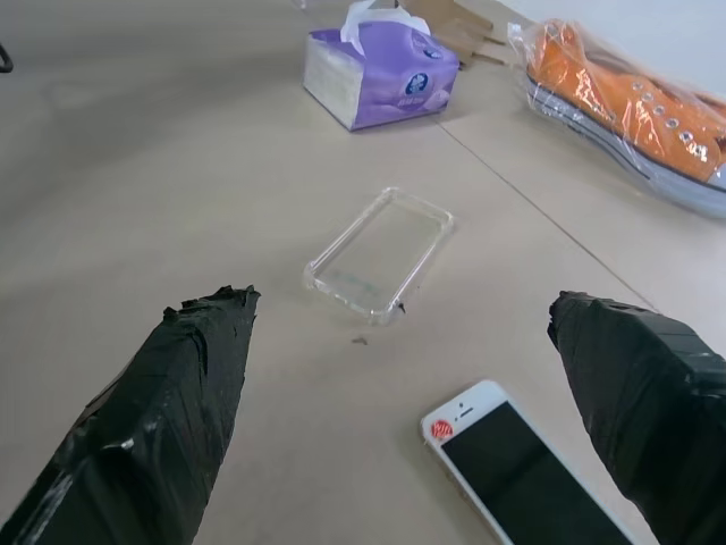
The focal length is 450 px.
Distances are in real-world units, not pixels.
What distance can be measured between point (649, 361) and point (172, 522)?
76mm

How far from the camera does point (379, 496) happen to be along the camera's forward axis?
20.5cm

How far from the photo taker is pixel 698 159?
1.256 feet

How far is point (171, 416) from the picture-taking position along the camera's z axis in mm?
63

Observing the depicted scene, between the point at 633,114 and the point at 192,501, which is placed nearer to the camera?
the point at 192,501

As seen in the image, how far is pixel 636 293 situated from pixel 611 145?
152 millimetres

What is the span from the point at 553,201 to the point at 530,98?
0.11 meters

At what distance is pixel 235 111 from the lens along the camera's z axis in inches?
16.36

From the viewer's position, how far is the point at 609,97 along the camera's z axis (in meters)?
0.42

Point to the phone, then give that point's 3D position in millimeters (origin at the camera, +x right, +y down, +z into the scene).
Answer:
(523, 464), at (82, 95, 220)

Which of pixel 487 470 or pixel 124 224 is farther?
pixel 124 224

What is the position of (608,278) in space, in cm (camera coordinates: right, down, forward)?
(18.6, 0.5, 32.8)

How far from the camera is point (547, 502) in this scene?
0.21m

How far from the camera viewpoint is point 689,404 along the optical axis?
0.06 m

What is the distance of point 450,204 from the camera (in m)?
0.36

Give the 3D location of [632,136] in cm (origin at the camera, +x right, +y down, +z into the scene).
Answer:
(24.4, -12.0, 39.3)

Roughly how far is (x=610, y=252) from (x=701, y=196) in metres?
0.11

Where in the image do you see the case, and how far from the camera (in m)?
(381, 251), 0.311 m

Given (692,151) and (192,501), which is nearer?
(192,501)
